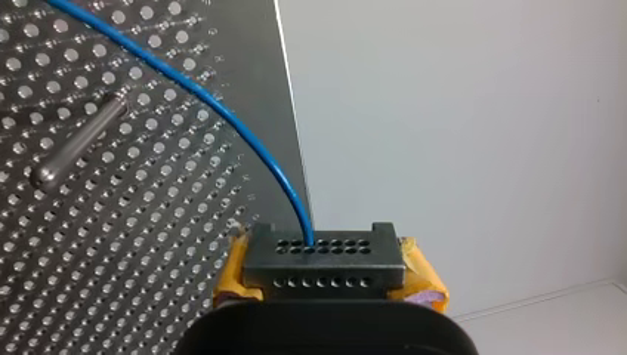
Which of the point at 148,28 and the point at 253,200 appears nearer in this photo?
the point at 148,28

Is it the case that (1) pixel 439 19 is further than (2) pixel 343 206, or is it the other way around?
(2) pixel 343 206

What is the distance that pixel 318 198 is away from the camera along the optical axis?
105.2 cm

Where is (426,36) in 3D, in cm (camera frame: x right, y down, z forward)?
(23.6, -32.7, 95.0)

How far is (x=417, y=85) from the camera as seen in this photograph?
99.5 cm

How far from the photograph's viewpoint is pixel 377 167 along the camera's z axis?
41.51 inches

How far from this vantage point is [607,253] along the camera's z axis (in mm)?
1382

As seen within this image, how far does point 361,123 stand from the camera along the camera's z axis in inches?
39.38

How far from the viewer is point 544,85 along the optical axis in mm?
1112

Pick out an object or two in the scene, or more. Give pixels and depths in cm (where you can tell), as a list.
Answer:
- table (148, 244): 39.3 cm
- blue cable (222, 111)
- black block (324, 259): 11.5 cm
- post (80, 144): 24.2 cm

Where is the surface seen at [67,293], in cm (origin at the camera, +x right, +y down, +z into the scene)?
(-22.1, 9.2, 39.8)

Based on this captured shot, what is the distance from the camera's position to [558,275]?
1.382 metres

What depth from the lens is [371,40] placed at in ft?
3.028

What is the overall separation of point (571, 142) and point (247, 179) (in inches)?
43.81

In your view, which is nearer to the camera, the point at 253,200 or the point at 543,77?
the point at 253,200

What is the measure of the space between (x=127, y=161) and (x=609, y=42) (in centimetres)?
120.9

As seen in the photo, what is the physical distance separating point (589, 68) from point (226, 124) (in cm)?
110.6

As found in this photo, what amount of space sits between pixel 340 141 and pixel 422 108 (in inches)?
8.01
